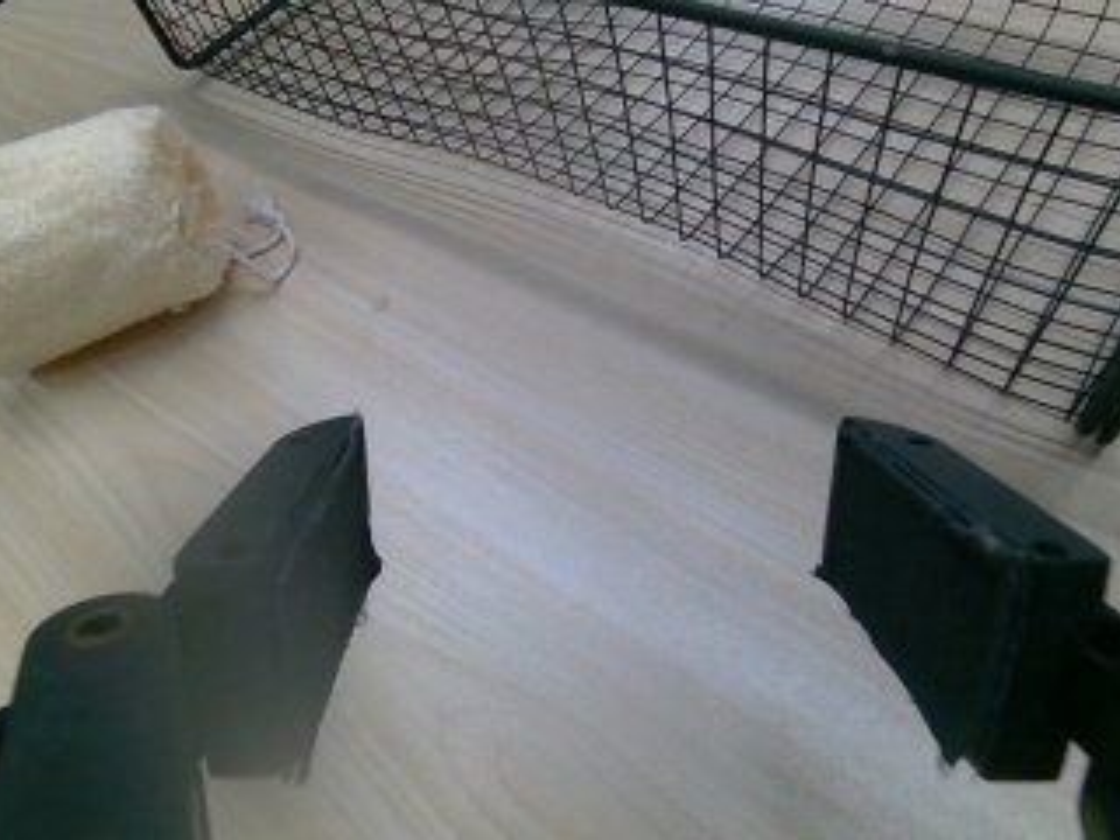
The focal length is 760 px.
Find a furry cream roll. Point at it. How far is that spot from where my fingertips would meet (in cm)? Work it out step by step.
Where the fingertips would meet: at (590, 463), depth ≈ 11.2 cm
Furry cream roll: at (50, 232), depth ≈ 20.6 cm
Forward = object depth - fingertip depth = 20.6 - 11.2 = 9.4 cm
Right of the fingertips ≈ -14.0 cm
Down from the fingertips ≈ -5.7 cm
Total distance = √(forward² + right² + down²) = √(9.4² + (-14.0)² + (-5.7)²) = 17.8 cm
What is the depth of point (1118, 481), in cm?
15.8
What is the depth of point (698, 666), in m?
0.155
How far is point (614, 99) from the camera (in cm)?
26.9
